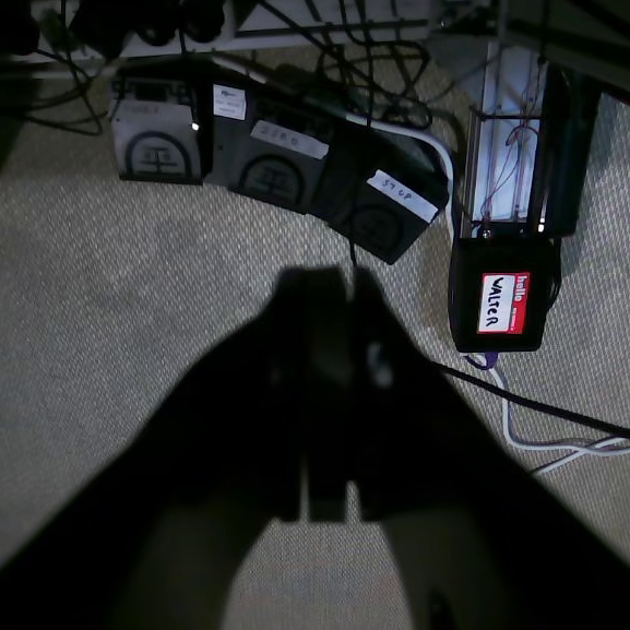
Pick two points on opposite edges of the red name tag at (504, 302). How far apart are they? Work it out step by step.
Real span ~ 6.7 cm
Endpoints: (501, 333), (507, 273)
Span in pixels = sqrt((507 - 501)**2 + (333 - 273)**2) = 60 px
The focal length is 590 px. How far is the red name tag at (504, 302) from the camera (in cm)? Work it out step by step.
Depth = focal length * real span / span in pixels = 590 * 6.7 / 60 = 65.9 cm
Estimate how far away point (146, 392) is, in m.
0.838
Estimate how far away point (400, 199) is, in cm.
63.1
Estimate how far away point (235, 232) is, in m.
0.706
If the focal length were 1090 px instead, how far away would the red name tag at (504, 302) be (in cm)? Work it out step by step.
Depth = focal length * real span / span in pixels = 1090 * 6.7 / 60 = 121.7 cm
